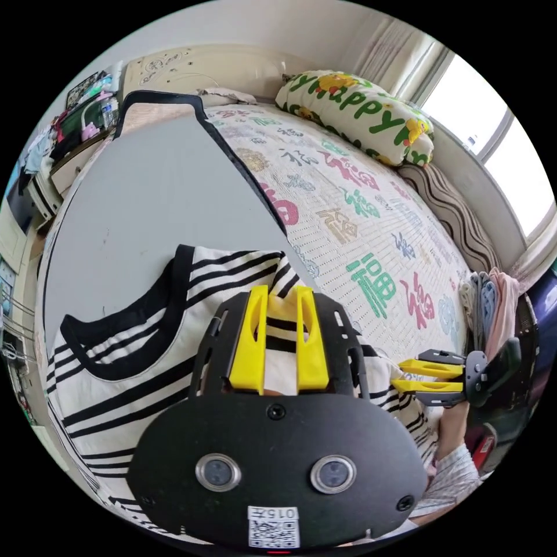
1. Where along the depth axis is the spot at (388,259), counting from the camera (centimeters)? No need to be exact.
28 centimeters
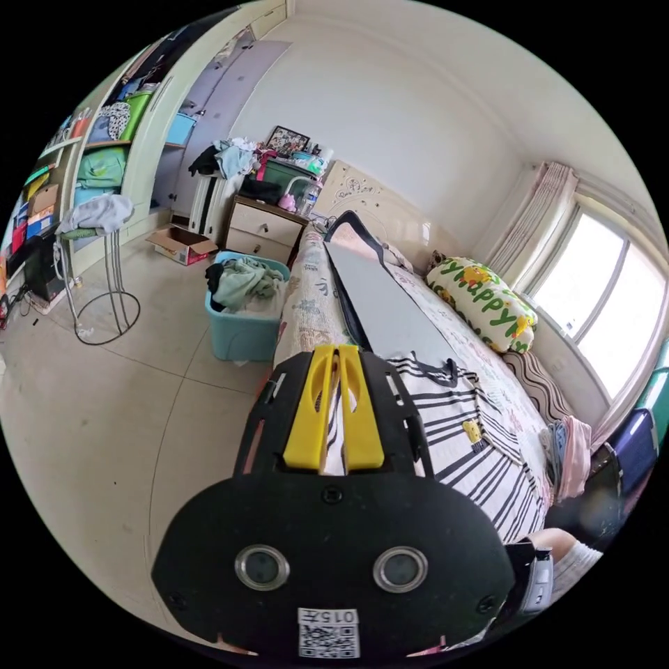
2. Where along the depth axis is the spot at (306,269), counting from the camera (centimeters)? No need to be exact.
70 centimeters
